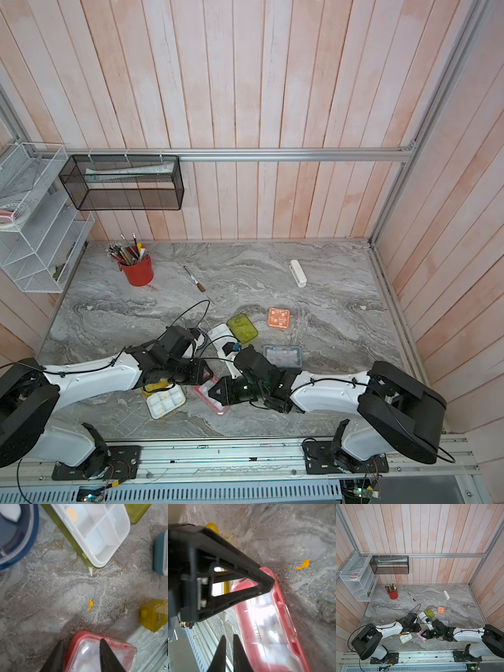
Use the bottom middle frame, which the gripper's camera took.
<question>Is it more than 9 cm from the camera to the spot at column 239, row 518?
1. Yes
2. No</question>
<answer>1</answer>
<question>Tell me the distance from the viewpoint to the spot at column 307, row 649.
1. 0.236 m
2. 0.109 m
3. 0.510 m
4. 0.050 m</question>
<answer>2</answer>
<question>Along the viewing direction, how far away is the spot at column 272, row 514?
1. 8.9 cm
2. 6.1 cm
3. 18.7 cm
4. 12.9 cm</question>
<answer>4</answer>
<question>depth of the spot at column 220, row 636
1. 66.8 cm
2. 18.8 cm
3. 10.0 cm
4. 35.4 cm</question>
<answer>2</answer>
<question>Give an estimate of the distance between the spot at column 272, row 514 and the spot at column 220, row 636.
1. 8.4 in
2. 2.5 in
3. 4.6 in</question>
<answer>1</answer>
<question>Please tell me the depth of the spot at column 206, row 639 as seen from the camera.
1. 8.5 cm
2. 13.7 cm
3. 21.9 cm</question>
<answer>3</answer>
